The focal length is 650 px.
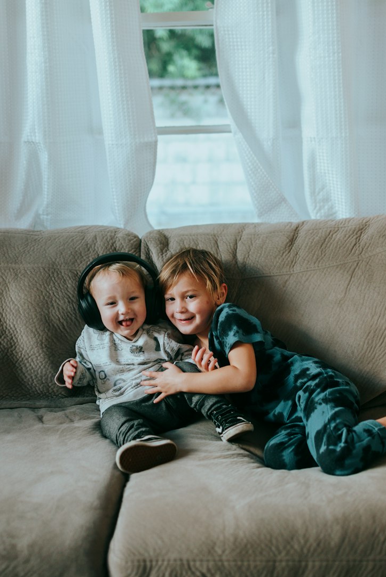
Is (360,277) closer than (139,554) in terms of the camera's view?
No

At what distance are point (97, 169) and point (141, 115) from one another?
25cm

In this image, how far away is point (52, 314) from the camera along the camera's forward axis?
5.53 feet

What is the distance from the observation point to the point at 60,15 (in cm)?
192

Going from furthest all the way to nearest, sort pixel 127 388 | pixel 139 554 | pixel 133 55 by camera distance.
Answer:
pixel 133 55
pixel 127 388
pixel 139 554

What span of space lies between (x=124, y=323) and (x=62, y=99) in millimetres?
794

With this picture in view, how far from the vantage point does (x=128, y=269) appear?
1623mm

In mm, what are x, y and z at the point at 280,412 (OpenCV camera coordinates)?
(204, 289, 1530)

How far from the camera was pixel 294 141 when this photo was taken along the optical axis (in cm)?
208

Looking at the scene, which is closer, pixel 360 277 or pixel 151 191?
pixel 360 277

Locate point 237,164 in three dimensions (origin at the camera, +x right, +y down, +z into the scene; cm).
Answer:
(15, -43, 223)

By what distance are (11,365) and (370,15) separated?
1.51 m

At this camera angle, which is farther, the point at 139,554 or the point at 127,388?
the point at 127,388

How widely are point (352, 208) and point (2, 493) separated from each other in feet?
4.27

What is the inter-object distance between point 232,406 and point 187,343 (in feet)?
0.77

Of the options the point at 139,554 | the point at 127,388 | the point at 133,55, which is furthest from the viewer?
the point at 133,55

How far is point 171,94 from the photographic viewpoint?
2.19m

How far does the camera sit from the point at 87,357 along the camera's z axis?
5.42 feet

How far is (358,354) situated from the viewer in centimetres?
161

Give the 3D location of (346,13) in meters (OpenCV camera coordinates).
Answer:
(0.46, -0.82, 1.89)

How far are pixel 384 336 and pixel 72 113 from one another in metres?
1.14

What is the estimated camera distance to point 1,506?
1158 millimetres

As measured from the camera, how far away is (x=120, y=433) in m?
1.44
